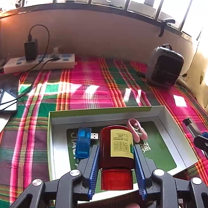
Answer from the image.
How much depth separates the red bottle at pixel (115,151) from point (136,90) (cm)? 26.8 cm.
i need the depth for point (21,69)
Report lengths in cm. 34.1 cm.
Can you measure point (143,84) to the red bottle at pixel (115,151) (cm)? 35.1 cm.
Check: point (32,37) nearer than 17 cm to camera? Nope.
Point (181,60): less than 20 cm from camera? Nope.
